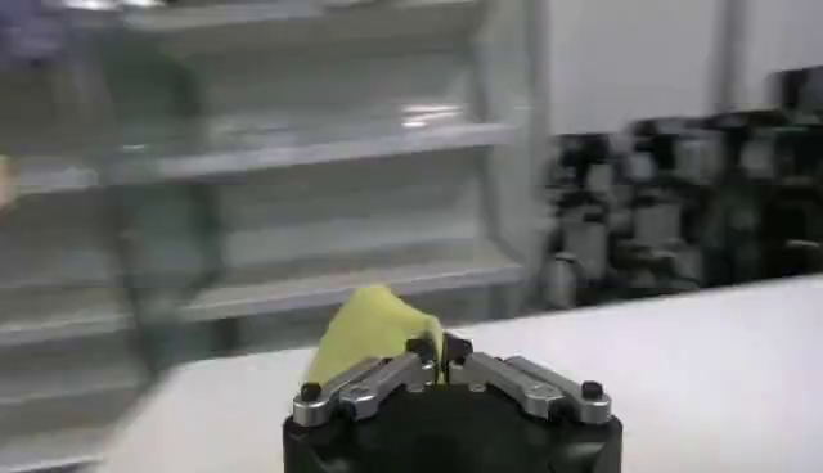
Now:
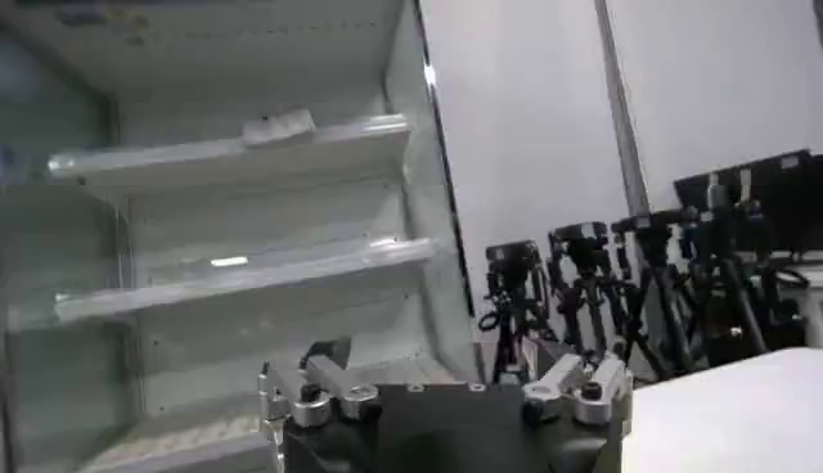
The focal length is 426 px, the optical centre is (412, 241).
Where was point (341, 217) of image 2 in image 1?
[408, 91]
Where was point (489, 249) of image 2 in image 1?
[562, 137]
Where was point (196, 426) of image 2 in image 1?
[275, 279]
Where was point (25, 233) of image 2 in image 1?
[117, 90]
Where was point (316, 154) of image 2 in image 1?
[392, 20]
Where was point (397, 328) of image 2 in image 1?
[457, 209]
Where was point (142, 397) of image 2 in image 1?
[222, 250]
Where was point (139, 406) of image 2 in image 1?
[221, 257]
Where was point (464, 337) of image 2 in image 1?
[525, 223]
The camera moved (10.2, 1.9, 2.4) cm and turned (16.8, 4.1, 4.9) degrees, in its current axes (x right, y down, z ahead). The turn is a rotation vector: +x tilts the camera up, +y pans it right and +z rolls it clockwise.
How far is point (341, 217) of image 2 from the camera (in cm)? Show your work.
In image 1: (408, 91)
Lens distortion: small
Without the rotation = (408, 91) rotated by (-16.8, -4.1, -4.9) degrees = (371, 223)
Disparity in x = 371 − 341 = 30 px
Pixels from centre = 371 − 412 = -41 px
Depth = (focal length × move right − pixels from centre × move ahead) / disparity = (426 × 10.2 − (-41) × 2.4) / 30 = (4345.2 − (-98.4)) / 30 = 4443.6 / 30 = 148.1 cm
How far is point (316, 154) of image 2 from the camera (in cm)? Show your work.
In image 1: (392, 20)
Lens distortion: small
Without the rotation = (392, 20) rotated by (-16.8, -4.1, -4.9) degrees = (352, 164)
Disparity in x = 352 − 316 = 36 px
Pixels from centre = 352 − 412 = -60 px
Depth = (focal length × move right − pixels from centre × move ahead) / disparity = (426 × 10.2 − (-60) × 2.4) / 36 = (4345.2 − (-144)) / 36 = 4489.2 / 36 = 124.7 cm
